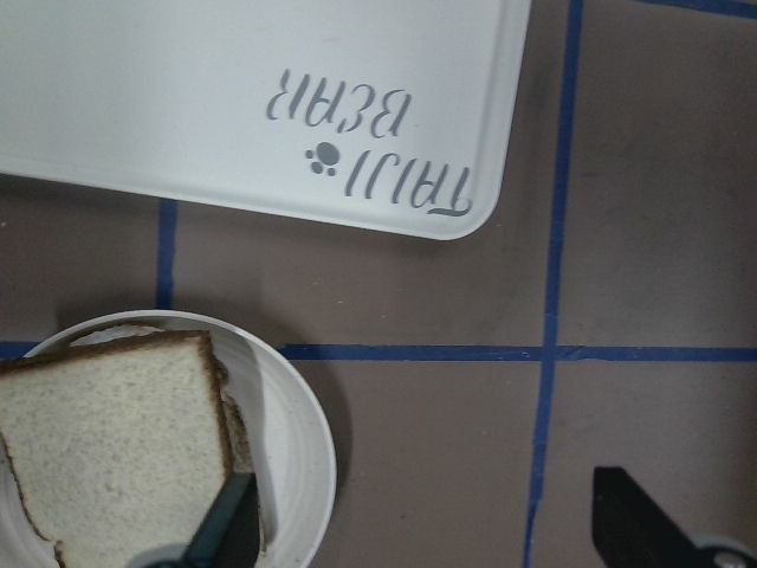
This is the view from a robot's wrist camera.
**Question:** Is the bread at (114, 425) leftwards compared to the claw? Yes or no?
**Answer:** Yes

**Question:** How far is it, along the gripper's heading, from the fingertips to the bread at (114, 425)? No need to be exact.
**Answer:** Looks like 12 cm.

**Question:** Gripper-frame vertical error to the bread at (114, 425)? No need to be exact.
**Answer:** It's 3 cm down in the gripper's frame.

